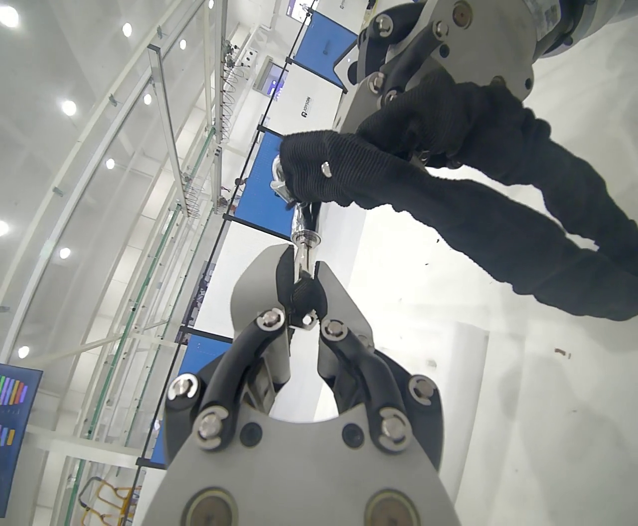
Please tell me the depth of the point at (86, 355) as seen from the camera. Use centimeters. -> 417.7 centimeters
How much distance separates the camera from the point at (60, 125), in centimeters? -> 270.9 centimeters
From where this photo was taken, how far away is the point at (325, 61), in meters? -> 3.834 meters
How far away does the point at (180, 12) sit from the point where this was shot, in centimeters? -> 355.7 centimeters
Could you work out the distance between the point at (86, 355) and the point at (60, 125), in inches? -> 151.6 inches
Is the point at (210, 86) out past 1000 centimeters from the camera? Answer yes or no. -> no
